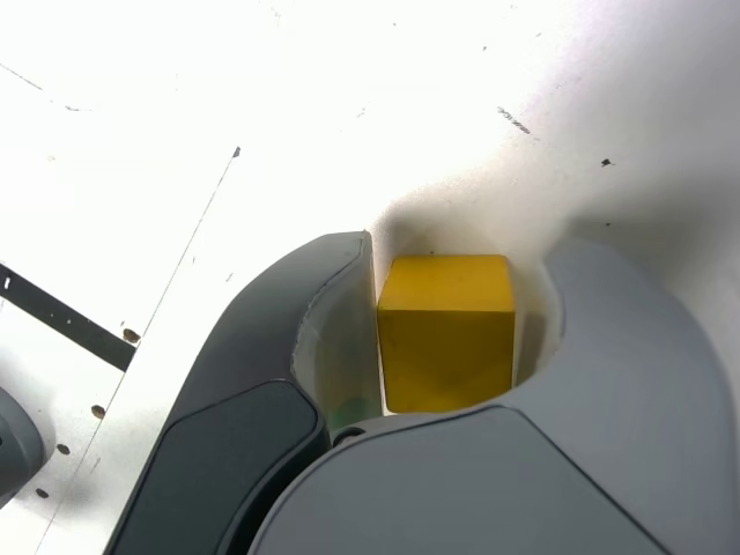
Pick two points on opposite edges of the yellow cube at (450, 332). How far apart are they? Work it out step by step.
Real span ≈ 3.7 cm
Endpoints: (379, 335), (513, 331)
Span in pixels = √((513 − 379)² + (335 − 331)²) = 134 px
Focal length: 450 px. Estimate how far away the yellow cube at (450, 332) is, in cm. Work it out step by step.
Distance = focal length × real span / span in pixels = 450 × 3.7 / 134 = 12.4 cm
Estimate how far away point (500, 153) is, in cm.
14.6
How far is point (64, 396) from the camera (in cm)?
24.7
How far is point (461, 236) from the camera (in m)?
0.160
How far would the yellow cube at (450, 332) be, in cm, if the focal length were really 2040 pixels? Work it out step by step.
Distance = focal length × real span / span in pixels = 2040 × 3.7 / 134 = 56.3 cm
